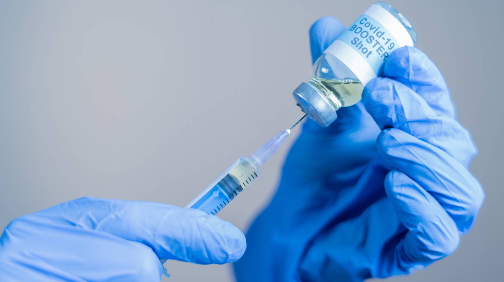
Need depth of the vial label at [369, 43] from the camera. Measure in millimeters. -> 210 mm.
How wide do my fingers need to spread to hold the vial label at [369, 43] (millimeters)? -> Somewhere near 27 mm.
